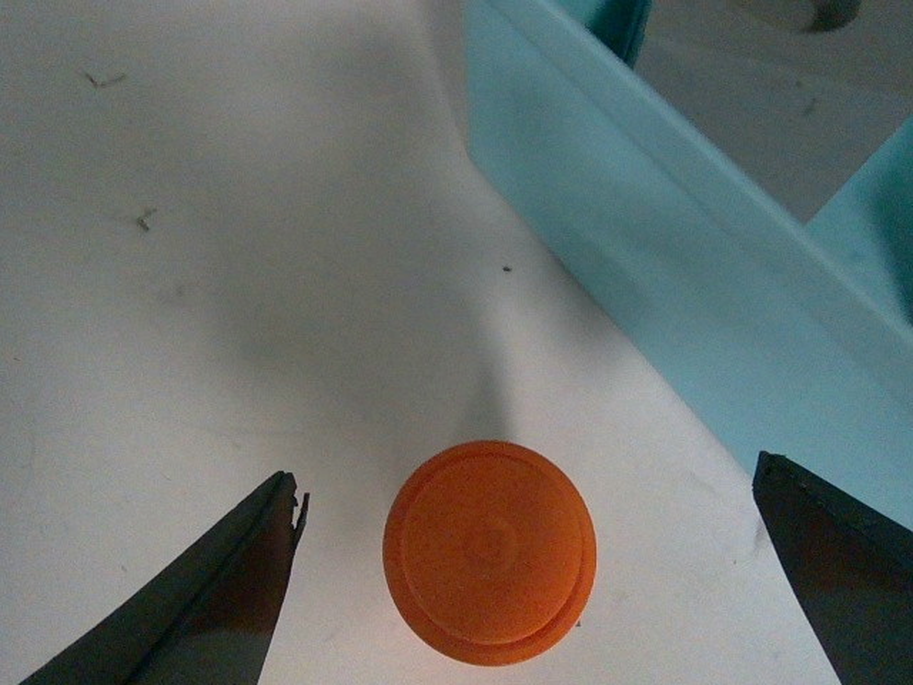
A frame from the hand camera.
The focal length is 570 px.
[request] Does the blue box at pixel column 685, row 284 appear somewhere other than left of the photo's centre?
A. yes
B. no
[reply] A.
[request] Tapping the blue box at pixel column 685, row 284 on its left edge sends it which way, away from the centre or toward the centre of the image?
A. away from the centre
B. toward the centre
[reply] A.
